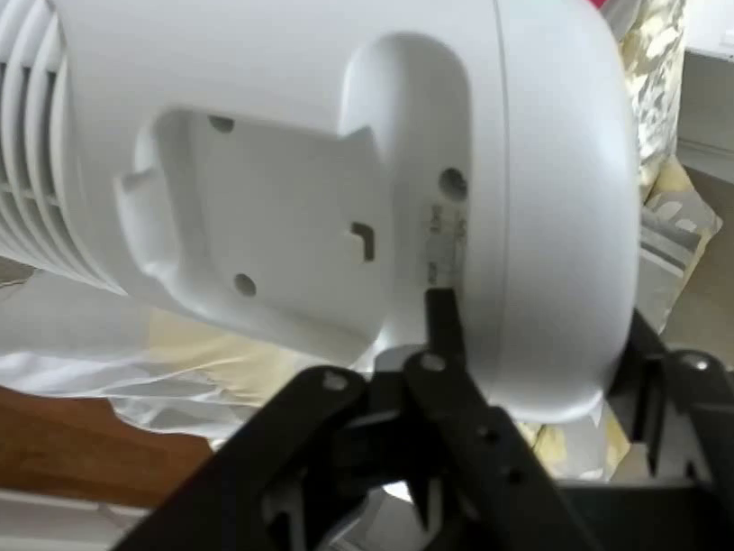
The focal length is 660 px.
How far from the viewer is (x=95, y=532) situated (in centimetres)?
139.4

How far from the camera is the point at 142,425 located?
0.82 meters

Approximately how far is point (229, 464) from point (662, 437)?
7.4 cm

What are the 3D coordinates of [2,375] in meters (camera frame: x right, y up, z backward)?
(-0.356, -0.097, -0.668)

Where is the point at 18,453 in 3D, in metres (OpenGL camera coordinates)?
(-0.663, -0.338, -1.305)

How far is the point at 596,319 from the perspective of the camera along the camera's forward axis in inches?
5.43

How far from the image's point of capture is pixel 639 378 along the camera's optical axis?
0.13m

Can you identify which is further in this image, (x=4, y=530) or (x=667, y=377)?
(x=4, y=530)

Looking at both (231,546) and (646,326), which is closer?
(231,546)

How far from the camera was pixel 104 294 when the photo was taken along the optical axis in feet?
2.15

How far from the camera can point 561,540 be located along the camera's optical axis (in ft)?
0.24

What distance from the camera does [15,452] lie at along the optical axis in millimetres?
1301

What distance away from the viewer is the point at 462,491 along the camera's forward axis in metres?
0.09

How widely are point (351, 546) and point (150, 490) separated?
1.12 metres

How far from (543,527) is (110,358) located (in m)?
0.63

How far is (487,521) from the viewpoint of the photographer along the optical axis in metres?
0.08

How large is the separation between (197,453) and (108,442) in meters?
0.32

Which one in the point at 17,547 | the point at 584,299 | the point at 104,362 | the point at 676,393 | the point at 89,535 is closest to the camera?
the point at 676,393

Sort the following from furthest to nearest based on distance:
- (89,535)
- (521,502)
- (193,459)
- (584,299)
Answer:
1. (193,459)
2. (89,535)
3. (584,299)
4. (521,502)

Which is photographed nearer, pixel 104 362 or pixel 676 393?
pixel 676 393

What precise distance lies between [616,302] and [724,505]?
0.199 feet

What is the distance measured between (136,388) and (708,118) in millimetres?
2258

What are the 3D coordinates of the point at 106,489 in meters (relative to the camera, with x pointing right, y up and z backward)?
(-0.588, -0.484, -1.544)
